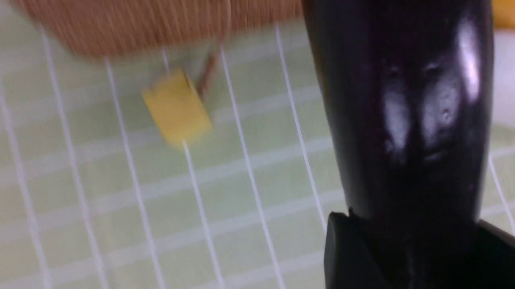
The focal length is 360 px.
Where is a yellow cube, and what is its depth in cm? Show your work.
Pixel: (172, 100)
Edges: (155, 122), (198, 97)
Apparent size = sqrt((198 - 155)^2 + (122 - 97)^2) = 50 px
True size: about 3.6 cm
Depth = focal length * true size / apparent size = 360 * 3.6 / 50 = 25.9 cm
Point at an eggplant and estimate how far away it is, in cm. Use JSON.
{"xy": [403, 50], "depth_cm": 7.2}
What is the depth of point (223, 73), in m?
0.28
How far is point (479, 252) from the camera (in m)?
0.10
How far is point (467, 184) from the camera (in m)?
0.08
